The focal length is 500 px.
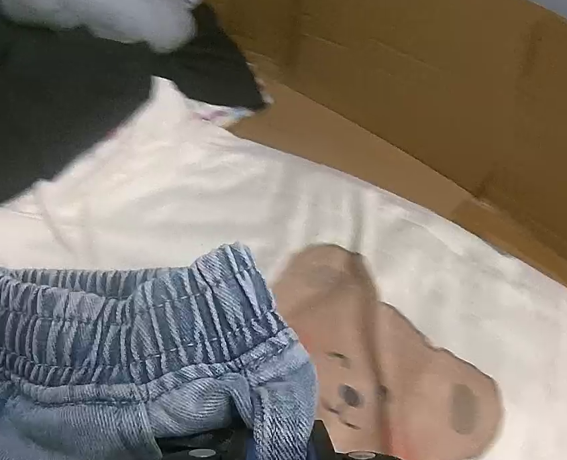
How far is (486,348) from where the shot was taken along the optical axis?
330mm

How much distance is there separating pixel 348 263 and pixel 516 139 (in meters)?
0.23

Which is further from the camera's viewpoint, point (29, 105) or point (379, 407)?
point (29, 105)

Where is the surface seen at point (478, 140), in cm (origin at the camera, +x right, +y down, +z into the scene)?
(20.2, -10.0, 49.3)

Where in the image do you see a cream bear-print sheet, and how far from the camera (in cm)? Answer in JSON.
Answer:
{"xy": [524, 328], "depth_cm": 34.4}

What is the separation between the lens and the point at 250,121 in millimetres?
528

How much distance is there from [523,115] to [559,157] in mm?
54

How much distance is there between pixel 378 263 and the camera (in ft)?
1.26

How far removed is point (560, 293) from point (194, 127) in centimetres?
37.6

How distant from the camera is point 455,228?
1.377ft

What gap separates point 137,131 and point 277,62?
0.25 metres

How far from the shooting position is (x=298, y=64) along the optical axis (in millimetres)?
622

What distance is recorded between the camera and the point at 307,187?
44.4 cm

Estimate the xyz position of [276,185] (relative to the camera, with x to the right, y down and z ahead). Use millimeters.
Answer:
(-6, -40, 444)

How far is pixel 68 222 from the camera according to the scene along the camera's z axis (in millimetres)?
398

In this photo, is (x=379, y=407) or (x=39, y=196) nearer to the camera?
(x=379, y=407)

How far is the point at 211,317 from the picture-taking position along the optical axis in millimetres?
143

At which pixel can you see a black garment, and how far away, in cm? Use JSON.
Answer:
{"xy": [40, 121], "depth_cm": 43.9}
